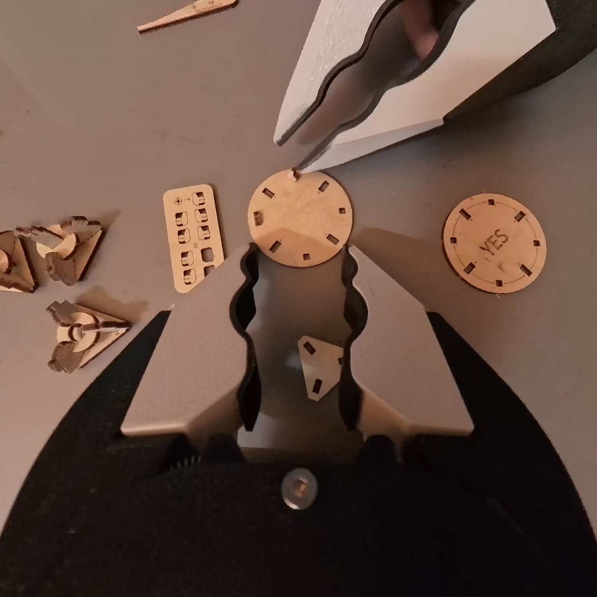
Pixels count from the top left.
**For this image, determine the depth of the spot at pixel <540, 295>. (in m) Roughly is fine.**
It's roughly 0.15m from the lens.

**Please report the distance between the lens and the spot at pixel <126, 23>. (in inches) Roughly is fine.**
The depth is 7in.

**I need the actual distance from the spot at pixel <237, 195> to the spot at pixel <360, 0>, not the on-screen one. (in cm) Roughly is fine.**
I get 9cm.

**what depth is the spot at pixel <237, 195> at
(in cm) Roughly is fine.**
Roughly 16cm.

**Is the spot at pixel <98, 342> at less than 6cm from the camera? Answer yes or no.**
No.

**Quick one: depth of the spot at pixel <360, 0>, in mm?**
Roughly 97mm from the viewpoint.

